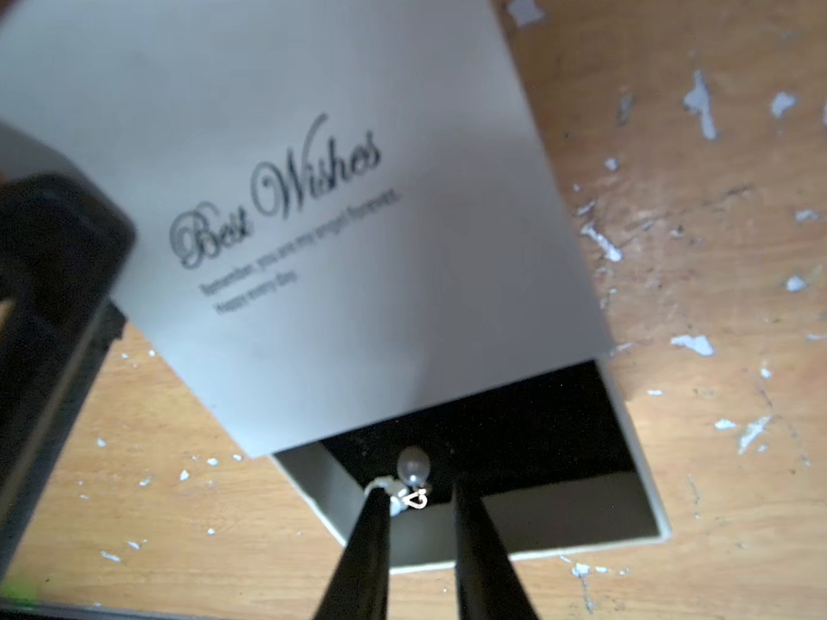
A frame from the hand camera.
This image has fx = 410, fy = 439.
[INFO] Cam-frame end effector up/down to face the jewelry box near column 263, row 167: Up
[INFO] TCP lateral offset to the jewelry box near column 263, row 167: Left: 2.6 cm
